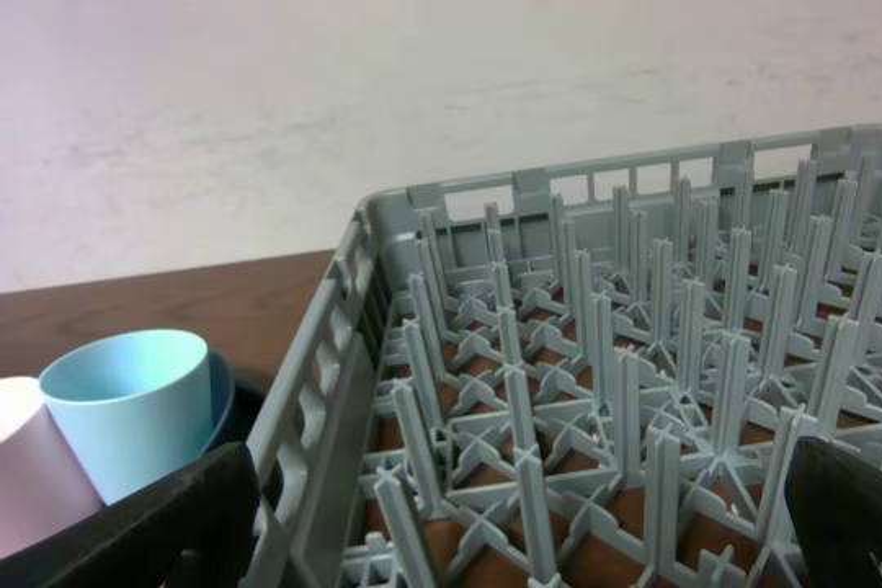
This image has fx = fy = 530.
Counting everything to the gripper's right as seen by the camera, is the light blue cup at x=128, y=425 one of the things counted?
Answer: no
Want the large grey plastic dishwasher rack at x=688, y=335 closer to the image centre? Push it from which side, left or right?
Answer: right
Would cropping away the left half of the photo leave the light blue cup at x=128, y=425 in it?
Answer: no
